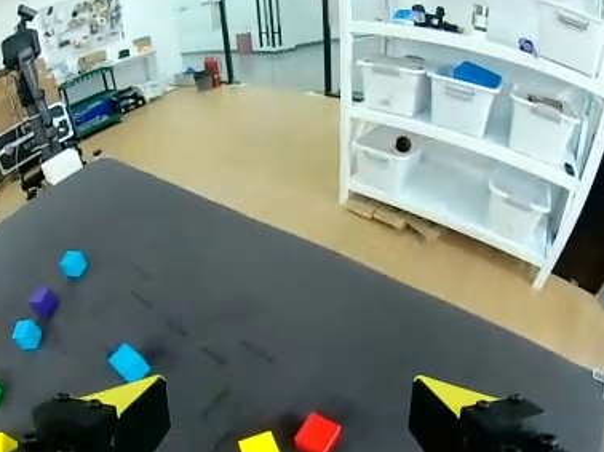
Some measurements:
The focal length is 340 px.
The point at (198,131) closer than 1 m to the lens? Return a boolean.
False
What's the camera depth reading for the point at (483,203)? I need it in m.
Around 1.51 m.
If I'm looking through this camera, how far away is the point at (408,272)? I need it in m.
The camera is 1.40 m from the point at (408,272).
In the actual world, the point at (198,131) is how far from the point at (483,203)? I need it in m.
roughly 2.28 m
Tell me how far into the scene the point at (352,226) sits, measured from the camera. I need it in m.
Maybe 1.67 m.
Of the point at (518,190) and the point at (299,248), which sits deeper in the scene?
That's the point at (518,190).
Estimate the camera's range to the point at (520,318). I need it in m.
Estimated at 1.15 m.
